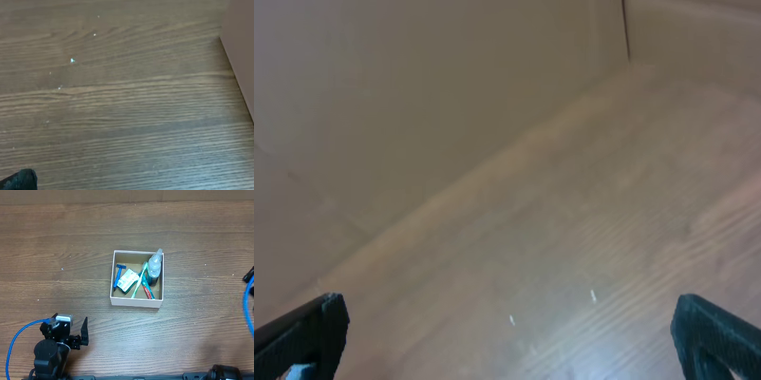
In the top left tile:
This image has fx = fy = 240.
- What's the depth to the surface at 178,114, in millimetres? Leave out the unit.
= 259
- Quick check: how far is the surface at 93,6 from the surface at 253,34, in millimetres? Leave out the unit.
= 284
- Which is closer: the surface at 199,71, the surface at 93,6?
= surface at 199,71
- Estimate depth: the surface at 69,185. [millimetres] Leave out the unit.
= 218
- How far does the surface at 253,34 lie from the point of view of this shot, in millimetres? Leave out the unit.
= 234
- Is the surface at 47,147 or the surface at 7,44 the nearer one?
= surface at 47,147
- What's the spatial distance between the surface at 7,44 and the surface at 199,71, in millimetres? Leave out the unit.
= 282
